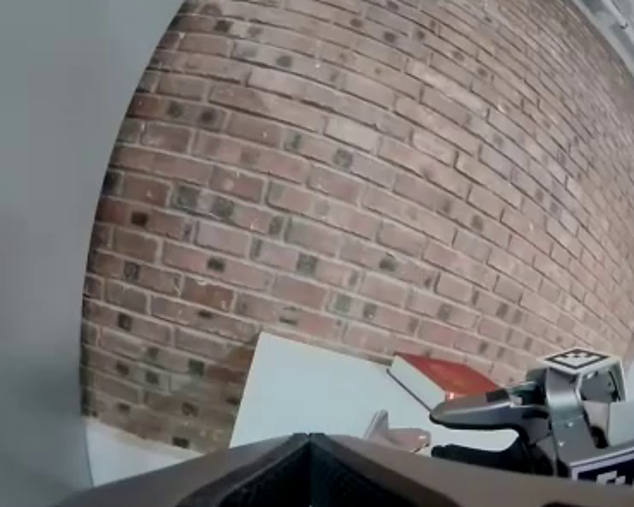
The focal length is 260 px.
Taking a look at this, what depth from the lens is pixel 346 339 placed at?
551 millimetres

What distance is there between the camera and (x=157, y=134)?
47.9 centimetres

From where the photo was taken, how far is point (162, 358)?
1.601 ft

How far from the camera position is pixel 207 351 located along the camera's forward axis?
504 mm

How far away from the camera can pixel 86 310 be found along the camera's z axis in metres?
0.457

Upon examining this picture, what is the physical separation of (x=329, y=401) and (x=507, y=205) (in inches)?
25.80

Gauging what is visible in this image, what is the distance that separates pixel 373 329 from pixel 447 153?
443 mm

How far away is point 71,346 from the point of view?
0.370 m

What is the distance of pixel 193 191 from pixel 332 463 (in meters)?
0.531

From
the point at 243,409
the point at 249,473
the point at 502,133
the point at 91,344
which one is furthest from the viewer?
the point at 502,133

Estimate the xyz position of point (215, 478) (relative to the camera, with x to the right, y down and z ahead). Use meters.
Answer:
(-0.030, 0.065, 0.054)

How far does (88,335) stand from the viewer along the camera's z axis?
1.500 ft

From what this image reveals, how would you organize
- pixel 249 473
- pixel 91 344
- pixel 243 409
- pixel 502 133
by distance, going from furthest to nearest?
pixel 502 133 → pixel 91 344 → pixel 243 409 → pixel 249 473

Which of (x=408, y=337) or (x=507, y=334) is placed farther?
(x=507, y=334)

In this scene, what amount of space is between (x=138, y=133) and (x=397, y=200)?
566mm

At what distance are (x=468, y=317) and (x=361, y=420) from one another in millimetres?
452

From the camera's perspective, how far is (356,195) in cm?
54.6

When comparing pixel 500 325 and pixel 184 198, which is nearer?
pixel 184 198

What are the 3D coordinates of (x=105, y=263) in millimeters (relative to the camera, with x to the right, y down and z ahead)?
(-453, 3, 465)

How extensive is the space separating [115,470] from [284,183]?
0.873m

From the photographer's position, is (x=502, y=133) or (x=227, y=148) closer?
(x=227, y=148)

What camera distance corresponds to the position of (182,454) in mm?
490

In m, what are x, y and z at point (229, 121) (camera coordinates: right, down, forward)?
(-0.172, -0.274, 0.502)
